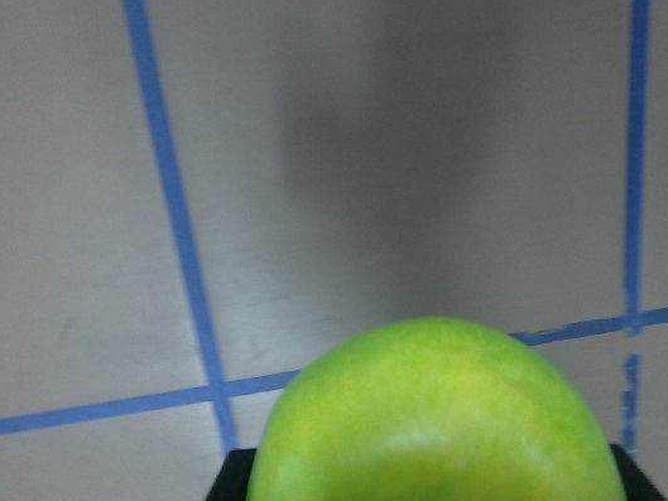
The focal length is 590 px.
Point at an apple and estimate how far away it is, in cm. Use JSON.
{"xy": [432, 437], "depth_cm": 13.7}
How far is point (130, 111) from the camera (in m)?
0.282
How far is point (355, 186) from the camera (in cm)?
30.6
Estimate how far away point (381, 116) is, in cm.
29.7
